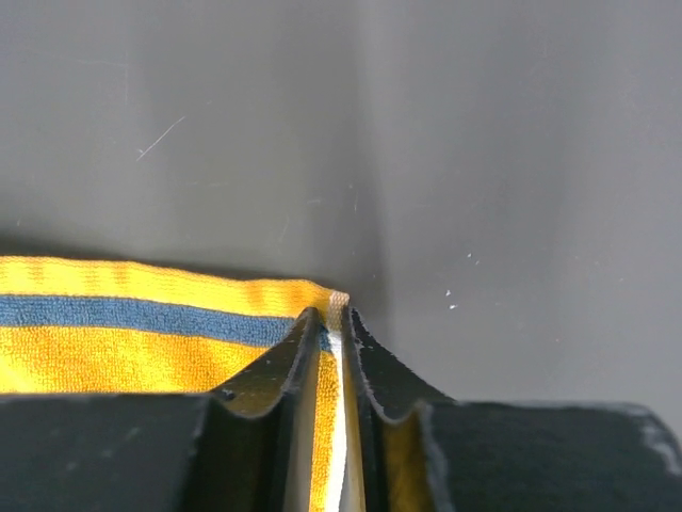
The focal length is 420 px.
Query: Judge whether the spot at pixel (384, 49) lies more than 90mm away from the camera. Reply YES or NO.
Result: YES
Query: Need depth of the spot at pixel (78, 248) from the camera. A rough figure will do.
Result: 16cm
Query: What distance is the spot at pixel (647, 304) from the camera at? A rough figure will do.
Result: 14cm
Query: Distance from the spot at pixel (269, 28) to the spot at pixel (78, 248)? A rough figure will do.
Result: 11cm
